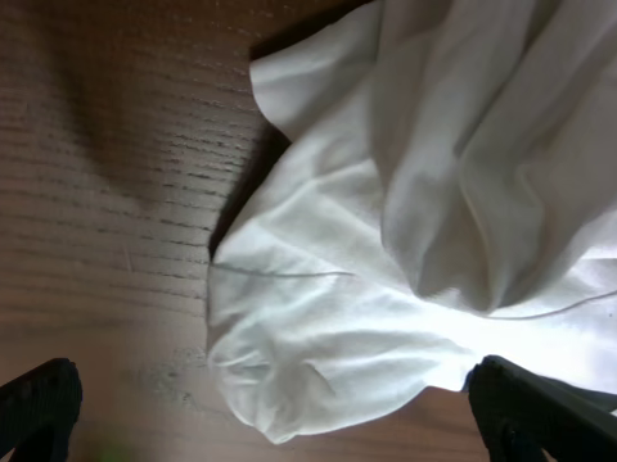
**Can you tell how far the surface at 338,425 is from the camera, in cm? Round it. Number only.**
16

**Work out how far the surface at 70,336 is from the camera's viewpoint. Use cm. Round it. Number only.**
15

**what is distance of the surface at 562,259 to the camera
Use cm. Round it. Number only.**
10

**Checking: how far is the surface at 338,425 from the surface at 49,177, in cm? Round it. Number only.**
13

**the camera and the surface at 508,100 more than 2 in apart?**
Yes.

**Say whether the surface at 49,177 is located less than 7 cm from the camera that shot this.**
No.

